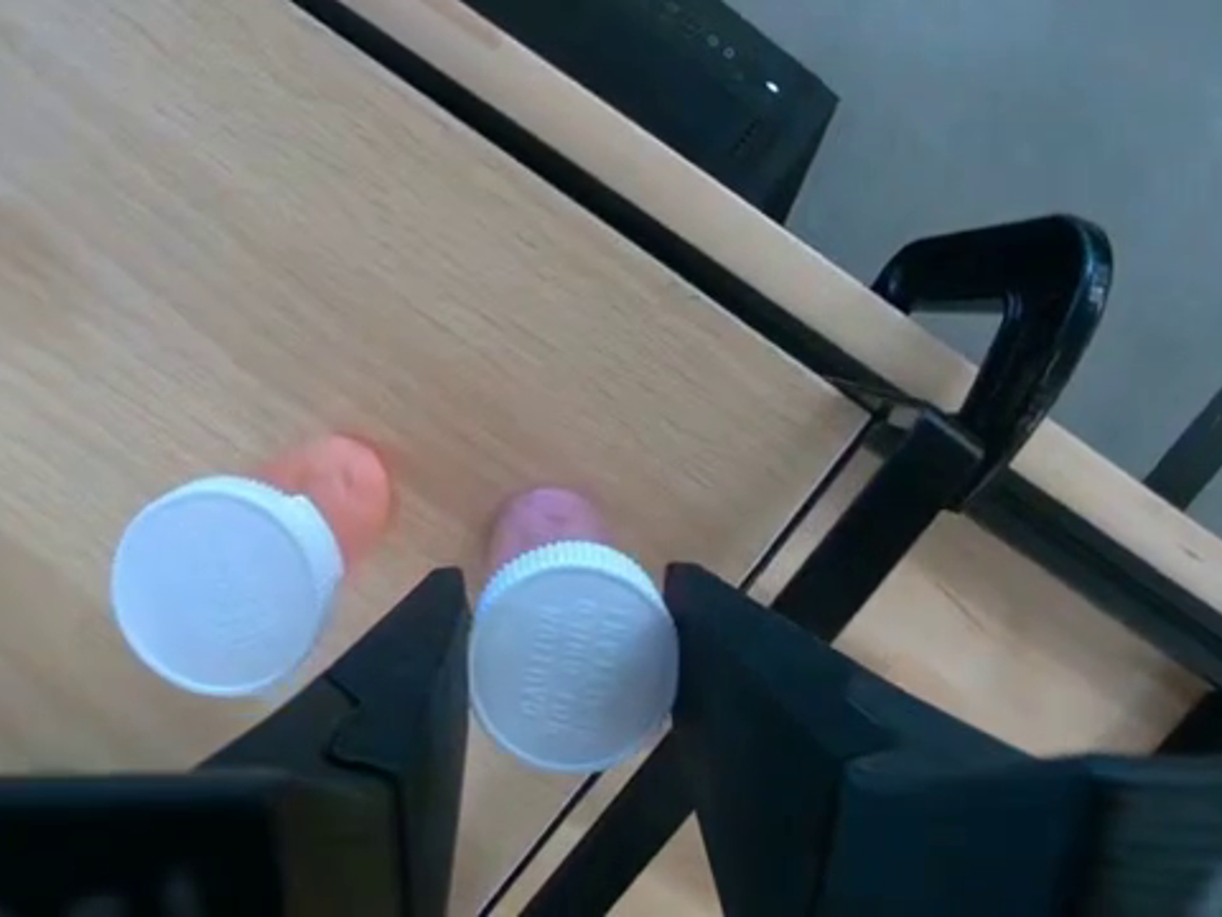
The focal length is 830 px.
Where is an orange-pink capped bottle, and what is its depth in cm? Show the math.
Pixel: (227, 582)
Edge pixels: (218, 477), (307, 657)
Size in pixels = √((307 - 218)² + (657 - 477)²) = 201 px
Actual size ≈ 2.4 cm
Distance from the camera = focal length × actual size / size in pixels = 830 × 2.4 / 201 = 9.9 cm
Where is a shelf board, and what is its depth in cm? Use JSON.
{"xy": [44, 332], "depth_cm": 16.1}
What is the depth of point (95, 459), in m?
0.162
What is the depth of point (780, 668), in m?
0.075
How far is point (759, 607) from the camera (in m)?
0.089
